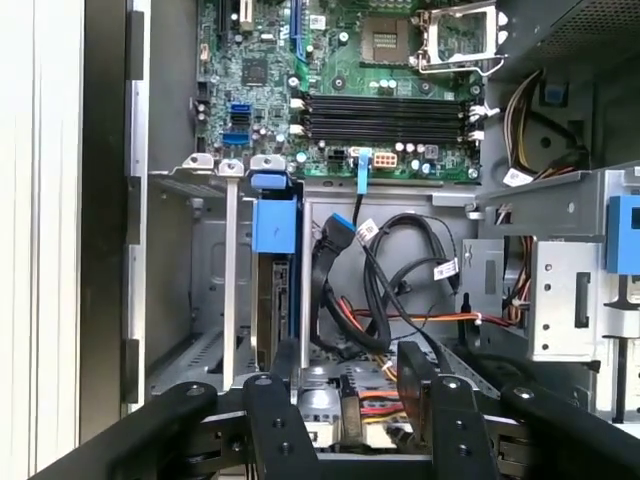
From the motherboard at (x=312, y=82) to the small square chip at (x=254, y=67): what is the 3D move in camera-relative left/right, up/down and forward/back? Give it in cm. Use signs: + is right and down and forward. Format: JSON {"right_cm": -4.9, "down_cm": -1.2, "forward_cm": -0.2}
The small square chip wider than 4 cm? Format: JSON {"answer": false}
